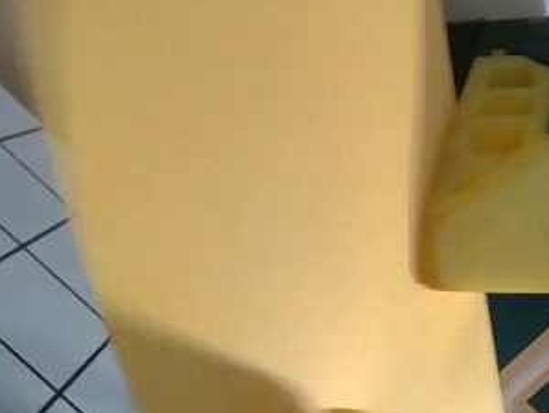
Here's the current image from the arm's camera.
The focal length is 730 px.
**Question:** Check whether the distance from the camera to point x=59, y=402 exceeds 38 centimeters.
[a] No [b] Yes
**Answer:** b

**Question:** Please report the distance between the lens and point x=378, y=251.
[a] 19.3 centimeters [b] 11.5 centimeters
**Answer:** b

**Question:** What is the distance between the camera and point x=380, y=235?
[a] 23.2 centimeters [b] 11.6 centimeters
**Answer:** b

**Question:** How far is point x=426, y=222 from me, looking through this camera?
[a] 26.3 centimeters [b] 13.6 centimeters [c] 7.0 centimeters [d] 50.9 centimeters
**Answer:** b

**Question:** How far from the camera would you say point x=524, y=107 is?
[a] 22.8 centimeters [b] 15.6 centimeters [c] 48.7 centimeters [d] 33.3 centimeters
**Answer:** b

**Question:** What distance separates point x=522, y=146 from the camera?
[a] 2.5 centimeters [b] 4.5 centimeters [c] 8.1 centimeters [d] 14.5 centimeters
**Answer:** d

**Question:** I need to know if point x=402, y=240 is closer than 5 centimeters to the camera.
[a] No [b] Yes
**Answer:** a

